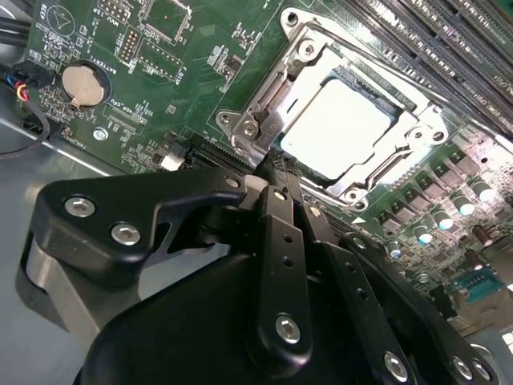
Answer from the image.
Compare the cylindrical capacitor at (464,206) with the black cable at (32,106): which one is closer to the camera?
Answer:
black cable
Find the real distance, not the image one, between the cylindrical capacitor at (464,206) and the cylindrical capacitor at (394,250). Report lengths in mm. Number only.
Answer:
47
